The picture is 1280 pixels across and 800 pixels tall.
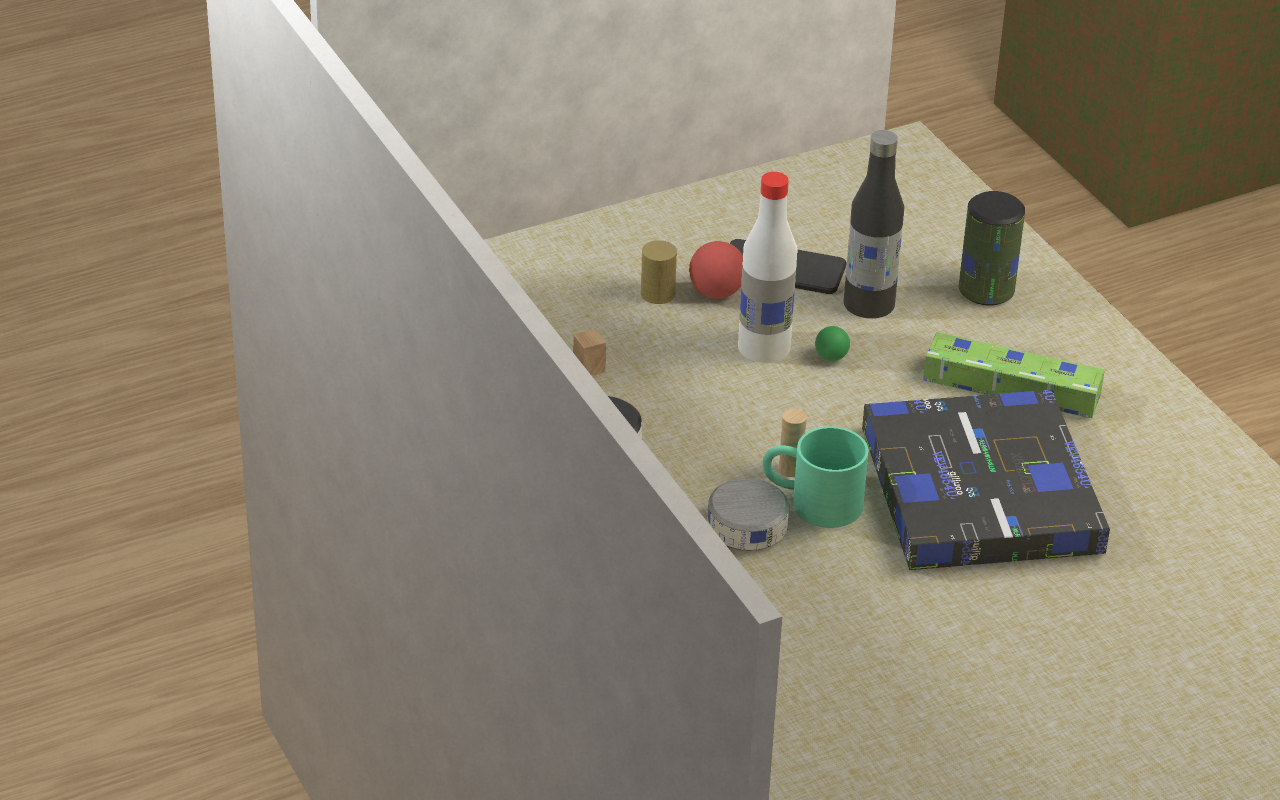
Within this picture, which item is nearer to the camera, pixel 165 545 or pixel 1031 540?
pixel 1031 540

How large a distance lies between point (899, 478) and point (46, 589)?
1398mm

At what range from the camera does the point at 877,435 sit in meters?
3.189

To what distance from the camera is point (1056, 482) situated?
10.285ft

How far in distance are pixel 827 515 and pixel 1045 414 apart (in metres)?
0.290

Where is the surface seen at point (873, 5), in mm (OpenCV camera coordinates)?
(295, -498, 3724)

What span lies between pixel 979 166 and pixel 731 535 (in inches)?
75.34

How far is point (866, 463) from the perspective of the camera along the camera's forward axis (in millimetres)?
3101

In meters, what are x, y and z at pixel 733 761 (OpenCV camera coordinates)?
(0.075, 0.291, 2.376)

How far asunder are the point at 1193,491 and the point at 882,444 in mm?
340

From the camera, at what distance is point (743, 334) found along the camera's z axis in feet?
10.943

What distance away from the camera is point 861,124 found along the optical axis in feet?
12.580

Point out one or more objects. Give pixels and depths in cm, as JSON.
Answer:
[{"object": "ball", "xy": [716, 269], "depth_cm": 339.0}]

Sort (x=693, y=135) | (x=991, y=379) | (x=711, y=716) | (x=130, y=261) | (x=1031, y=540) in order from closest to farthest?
(x=711, y=716)
(x=1031, y=540)
(x=991, y=379)
(x=693, y=135)
(x=130, y=261)

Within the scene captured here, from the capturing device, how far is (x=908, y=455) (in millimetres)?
3164

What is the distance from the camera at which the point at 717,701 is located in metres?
2.372

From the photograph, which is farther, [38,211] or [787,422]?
[38,211]

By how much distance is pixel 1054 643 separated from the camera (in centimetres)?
299.2
